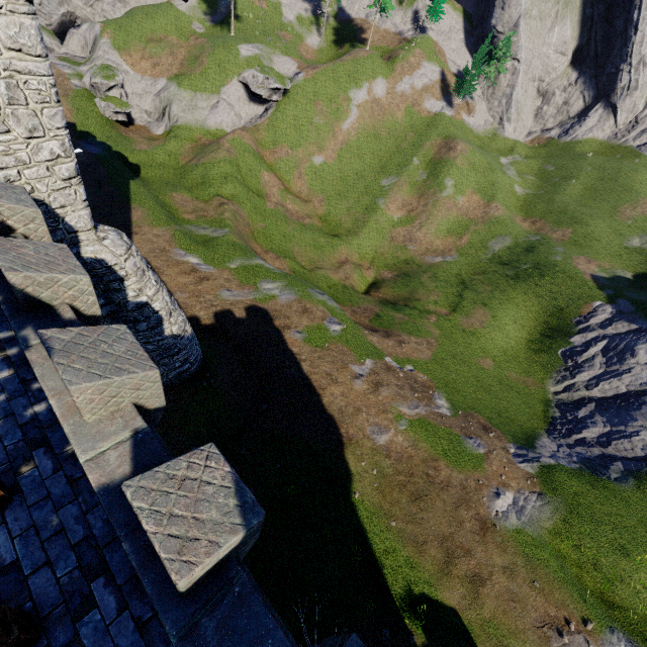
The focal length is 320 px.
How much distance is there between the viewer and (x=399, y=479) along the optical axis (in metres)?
18.7

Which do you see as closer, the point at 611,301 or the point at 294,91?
the point at 611,301

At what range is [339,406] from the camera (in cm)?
2130

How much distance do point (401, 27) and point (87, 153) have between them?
2346 inches

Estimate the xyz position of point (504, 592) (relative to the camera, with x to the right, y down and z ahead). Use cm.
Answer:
(852, 1265, 1519)

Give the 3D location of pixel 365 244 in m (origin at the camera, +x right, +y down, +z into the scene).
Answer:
(5.94, -11.24, 45.81)

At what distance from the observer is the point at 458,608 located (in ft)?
47.1

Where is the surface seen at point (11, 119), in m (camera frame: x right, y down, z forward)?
(-8.15, -5.32, 8.45)

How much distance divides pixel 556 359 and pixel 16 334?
1603 inches

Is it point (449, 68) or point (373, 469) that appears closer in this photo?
point (373, 469)

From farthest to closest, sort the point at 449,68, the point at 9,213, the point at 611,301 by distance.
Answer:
1. the point at 449,68
2. the point at 611,301
3. the point at 9,213

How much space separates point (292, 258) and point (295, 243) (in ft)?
11.2

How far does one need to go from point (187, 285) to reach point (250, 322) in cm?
632

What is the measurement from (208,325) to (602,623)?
26.8 m

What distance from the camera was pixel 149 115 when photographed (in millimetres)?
47438

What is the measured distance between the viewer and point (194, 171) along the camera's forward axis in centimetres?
4069

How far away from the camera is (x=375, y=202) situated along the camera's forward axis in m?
48.7

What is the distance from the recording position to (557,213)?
160ft

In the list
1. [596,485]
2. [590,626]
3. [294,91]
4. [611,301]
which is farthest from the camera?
[294,91]

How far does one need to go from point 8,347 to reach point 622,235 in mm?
62861

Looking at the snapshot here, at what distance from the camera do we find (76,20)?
52.2 m

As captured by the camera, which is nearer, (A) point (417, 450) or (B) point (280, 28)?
(A) point (417, 450)

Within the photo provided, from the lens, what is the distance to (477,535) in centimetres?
1705
